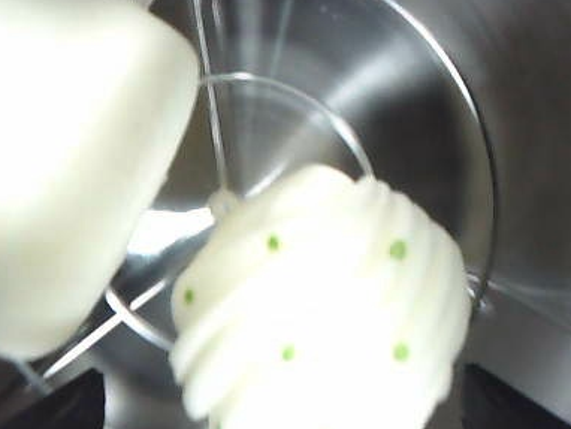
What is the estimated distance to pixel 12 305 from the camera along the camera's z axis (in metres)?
0.102

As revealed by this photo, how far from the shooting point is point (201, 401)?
119mm

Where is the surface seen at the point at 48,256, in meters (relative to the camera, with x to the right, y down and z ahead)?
(-0.035, 0.006, 0.101)

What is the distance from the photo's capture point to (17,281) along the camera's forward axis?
0.100 m

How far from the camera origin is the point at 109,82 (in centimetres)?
10.4

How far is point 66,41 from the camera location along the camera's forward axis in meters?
0.102

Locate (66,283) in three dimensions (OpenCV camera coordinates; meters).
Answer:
(-0.034, 0.011, 0.104)

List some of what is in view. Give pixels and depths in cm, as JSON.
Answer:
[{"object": "smooth cream loaf", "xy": [11, 153], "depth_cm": 9.6}]

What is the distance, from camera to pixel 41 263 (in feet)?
0.330

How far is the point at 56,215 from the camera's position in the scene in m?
0.100

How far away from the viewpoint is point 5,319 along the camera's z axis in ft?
0.336
